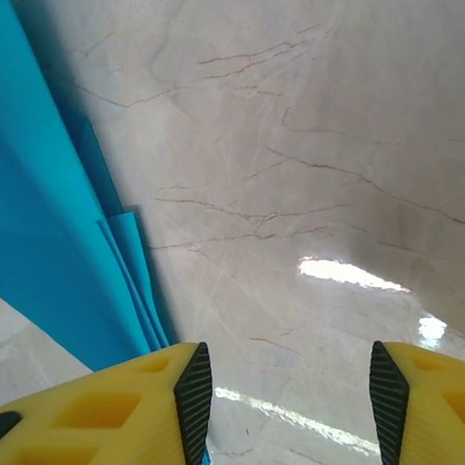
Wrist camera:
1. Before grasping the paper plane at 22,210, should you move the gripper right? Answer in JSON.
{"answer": false}
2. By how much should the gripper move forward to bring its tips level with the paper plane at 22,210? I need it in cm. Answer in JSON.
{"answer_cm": 7.8}
